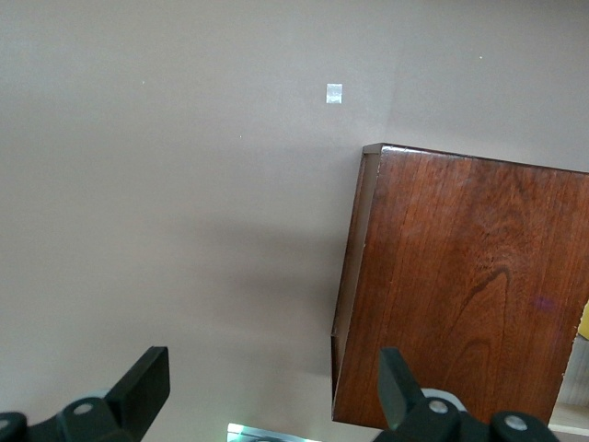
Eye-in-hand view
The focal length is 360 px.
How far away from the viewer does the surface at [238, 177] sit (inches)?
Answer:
23.8 in
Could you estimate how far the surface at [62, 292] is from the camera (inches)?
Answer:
26.4 in
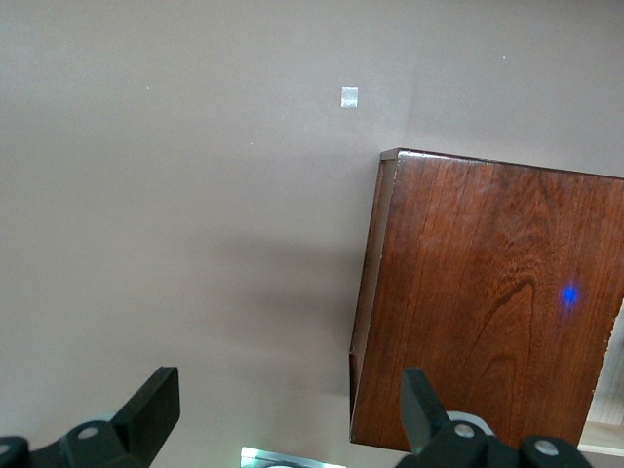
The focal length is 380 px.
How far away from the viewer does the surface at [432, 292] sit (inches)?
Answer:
15.9 in
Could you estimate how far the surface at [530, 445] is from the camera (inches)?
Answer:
3.9 in
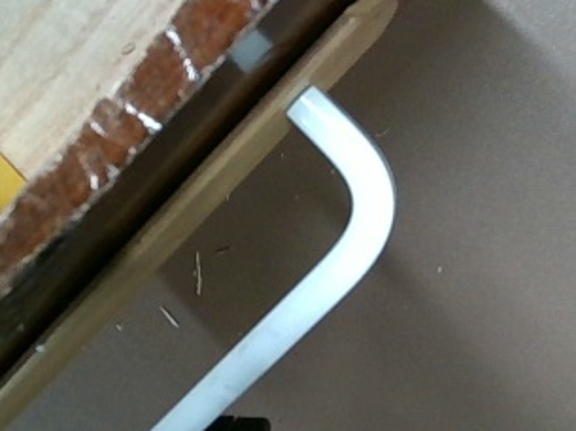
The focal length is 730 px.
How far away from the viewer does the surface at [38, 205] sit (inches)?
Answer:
4.1 in
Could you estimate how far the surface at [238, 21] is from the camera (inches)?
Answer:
3.8 in
